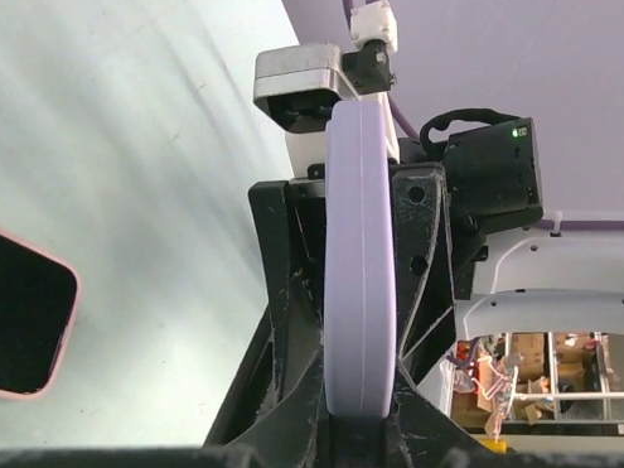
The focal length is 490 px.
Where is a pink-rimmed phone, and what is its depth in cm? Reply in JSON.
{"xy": [6, 310], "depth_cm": 23.4}
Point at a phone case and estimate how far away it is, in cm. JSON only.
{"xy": [359, 247], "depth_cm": 9.1}
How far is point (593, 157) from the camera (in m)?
0.691
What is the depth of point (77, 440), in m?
0.272
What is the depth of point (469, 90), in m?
0.645
